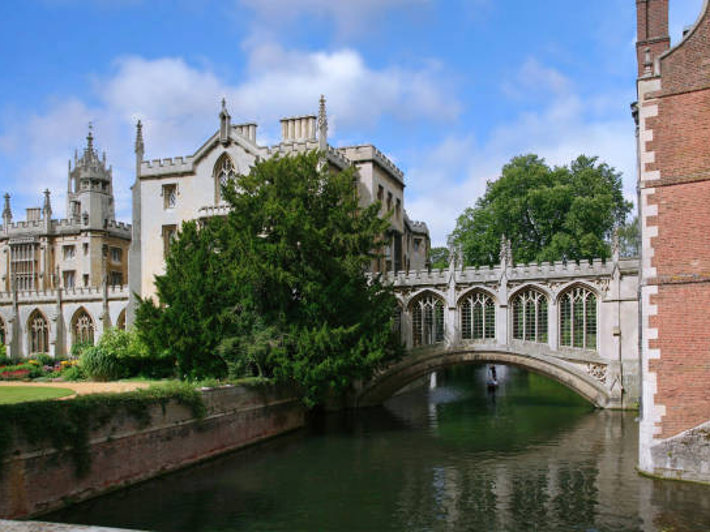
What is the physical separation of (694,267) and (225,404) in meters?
13.6

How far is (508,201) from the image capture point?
42.3m

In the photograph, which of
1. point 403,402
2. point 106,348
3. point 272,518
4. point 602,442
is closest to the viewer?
point 272,518

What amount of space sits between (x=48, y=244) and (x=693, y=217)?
44.8 meters

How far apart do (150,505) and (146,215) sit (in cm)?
2452

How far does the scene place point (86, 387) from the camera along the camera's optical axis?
84.7 ft

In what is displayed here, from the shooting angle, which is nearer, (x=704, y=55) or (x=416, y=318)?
(x=704, y=55)

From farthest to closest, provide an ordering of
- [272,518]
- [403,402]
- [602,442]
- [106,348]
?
[403,402]
[106,348]
[602,442]
[272,518]

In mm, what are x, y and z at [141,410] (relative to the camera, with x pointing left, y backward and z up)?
(5323, -17421, -3598)

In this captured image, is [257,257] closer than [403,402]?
Yes

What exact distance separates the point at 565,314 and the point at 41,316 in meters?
33.9

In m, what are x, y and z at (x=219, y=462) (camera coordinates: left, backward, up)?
(3.84, -19.83, -5.58)

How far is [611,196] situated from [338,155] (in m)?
16.5

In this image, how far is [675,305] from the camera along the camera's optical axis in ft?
49.4

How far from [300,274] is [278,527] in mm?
12252

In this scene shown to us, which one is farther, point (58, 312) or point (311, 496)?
point (58, 312)

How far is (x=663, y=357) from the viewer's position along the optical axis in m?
15.0

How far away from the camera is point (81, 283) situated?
4806cm

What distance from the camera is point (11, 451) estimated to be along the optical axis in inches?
533

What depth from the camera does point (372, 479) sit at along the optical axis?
57.0 feet

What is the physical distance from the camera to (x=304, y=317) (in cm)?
2507

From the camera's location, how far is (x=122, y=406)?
661 inches

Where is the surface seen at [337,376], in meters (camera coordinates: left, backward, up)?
(0.61, -24.20, -3.83)
